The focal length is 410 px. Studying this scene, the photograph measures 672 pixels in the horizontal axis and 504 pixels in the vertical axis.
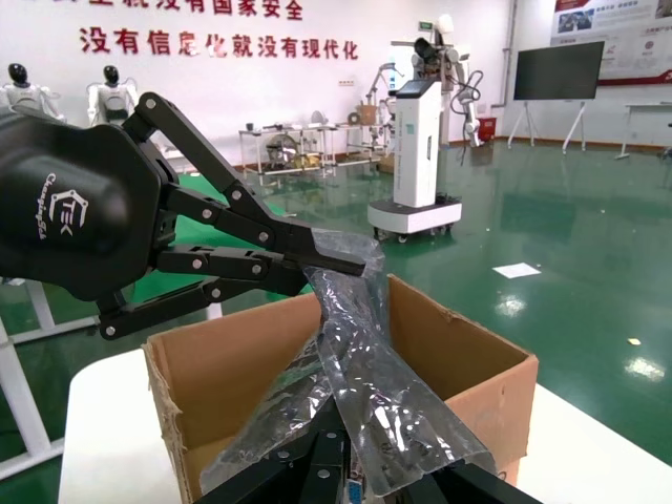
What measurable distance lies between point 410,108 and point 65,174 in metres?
3.04

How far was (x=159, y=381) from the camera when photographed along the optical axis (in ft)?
1.22

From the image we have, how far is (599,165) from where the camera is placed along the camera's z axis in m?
5.39

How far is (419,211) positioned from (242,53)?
3.81 metres

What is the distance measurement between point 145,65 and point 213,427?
5.75 metres

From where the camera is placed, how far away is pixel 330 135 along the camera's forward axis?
5.95m

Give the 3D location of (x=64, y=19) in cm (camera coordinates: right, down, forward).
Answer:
(-312.8, -269.0, 465.3)

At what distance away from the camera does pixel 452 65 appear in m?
2.93

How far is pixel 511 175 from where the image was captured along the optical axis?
5.14 metres

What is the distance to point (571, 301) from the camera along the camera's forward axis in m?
2.27

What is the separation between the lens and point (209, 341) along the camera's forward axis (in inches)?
18.28

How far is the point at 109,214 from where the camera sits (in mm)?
173

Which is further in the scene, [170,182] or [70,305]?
[70,305]

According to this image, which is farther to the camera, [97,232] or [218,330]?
[218,330]

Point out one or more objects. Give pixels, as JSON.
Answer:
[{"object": "film", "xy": [368, 357]}]

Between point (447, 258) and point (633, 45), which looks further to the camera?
point (633, 45)

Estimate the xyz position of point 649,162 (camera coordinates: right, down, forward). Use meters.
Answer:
(4.158, -1.235, 5.436)

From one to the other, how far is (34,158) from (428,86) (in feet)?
10.15
